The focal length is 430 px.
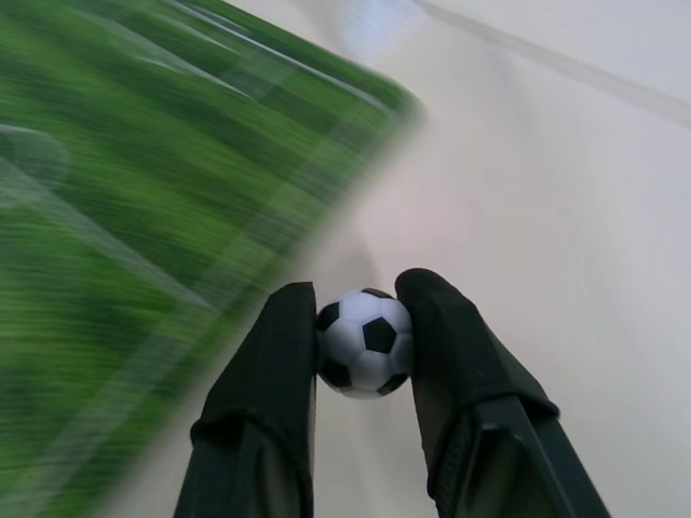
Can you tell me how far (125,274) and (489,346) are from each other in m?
0.099

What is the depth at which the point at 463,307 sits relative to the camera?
7.6 cm

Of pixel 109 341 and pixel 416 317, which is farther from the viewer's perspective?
pixel 109 341

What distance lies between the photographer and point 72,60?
168mm

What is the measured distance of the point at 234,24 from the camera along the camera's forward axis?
189mm

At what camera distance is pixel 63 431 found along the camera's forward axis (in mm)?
100

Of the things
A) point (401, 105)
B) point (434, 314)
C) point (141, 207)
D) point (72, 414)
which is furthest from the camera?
point (401, 105)

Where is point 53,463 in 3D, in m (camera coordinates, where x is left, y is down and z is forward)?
(0.065, 0.047, 0.096)

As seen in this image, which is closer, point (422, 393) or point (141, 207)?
point (422, 393)

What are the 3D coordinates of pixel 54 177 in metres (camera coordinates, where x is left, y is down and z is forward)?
(0.091, -0.026, 0.135)

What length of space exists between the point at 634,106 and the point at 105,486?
23.0cm

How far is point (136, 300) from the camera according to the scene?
0.379ft

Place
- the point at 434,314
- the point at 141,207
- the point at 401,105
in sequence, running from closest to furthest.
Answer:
the point at 434,314
the point at 141,207
the point at 401,105

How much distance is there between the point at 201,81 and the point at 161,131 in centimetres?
3.1

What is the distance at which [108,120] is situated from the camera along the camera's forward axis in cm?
15.1

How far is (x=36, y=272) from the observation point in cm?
11.7

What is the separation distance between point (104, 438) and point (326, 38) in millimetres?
173

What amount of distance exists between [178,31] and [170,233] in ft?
0.357

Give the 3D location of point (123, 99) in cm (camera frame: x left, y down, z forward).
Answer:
(8.0, -5.9, 15.7)

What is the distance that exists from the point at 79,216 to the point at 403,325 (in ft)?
0.342

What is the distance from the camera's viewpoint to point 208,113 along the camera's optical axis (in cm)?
15.7

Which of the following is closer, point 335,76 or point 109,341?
point 109,341

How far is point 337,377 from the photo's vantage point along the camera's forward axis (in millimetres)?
82
